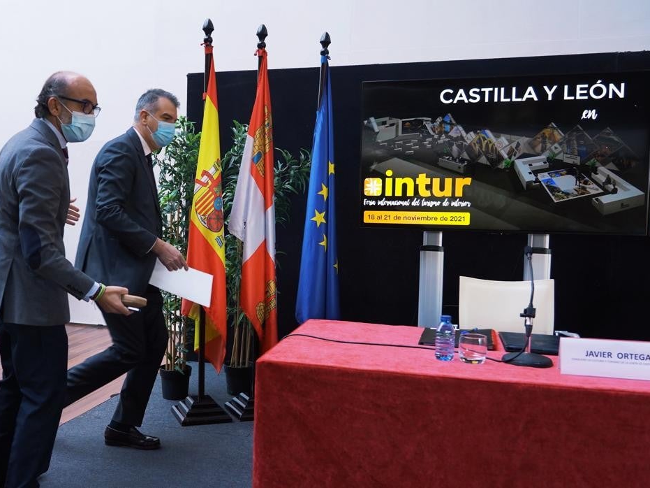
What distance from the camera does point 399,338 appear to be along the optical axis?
223cm

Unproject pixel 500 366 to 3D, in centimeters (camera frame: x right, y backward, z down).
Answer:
(51, -187, 35)

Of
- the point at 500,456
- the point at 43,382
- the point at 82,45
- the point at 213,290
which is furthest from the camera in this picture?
the point at 82,45

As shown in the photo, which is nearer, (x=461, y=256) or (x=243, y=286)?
(x=243, y=286)

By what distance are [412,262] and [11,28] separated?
4.53 metres

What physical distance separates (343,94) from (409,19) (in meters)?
1.13

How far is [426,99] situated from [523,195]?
0.74 meters

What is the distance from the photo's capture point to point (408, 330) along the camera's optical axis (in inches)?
94.2

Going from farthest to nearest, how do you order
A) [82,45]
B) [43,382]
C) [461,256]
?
1. [82,45]
2. [461,256]
3. [43,382]

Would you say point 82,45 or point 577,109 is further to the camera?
point 82,45

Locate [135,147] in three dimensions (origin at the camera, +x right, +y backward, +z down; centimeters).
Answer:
(-82, -271, -42)

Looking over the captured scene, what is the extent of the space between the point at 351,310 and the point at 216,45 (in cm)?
264

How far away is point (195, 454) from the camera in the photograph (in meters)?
2.86

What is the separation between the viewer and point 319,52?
17.0ft

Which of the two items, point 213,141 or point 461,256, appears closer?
point 213,141

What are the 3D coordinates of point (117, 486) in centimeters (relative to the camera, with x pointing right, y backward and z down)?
(-82, -247, 96)

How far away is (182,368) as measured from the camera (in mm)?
3708

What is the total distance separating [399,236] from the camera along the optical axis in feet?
14.0

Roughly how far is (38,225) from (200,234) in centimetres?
147

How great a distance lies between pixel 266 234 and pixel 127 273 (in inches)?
41.9

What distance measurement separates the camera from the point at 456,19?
491 cm

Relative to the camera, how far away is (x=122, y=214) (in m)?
2.59

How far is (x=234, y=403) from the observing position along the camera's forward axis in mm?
3546
